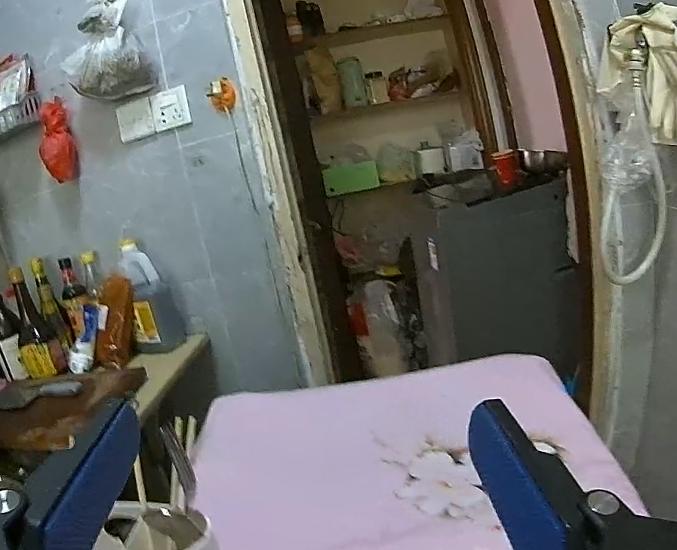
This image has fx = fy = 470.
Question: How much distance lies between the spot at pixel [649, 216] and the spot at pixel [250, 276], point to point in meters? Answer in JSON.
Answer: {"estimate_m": 0.900}

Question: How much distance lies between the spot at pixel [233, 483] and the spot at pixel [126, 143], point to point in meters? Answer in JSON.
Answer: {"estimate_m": 0.769}

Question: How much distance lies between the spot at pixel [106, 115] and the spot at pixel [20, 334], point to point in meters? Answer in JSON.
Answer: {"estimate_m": 0.528}

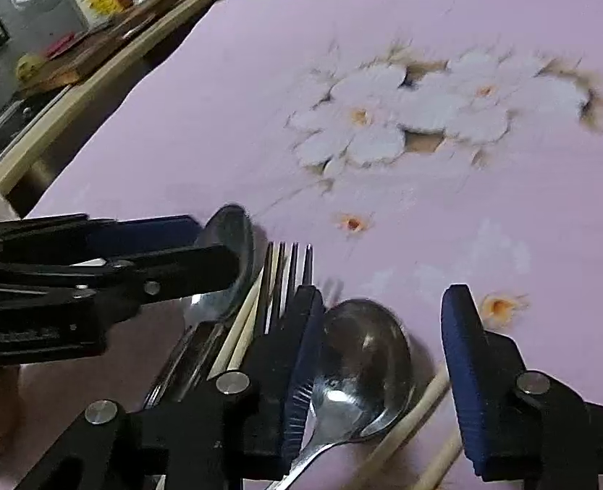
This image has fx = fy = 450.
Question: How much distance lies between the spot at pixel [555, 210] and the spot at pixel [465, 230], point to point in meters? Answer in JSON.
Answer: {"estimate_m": 0.037}

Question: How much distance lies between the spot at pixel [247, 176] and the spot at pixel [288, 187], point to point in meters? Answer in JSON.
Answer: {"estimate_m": 0.034}

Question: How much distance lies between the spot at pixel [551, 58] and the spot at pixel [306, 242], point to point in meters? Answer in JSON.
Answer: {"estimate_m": 0.176}

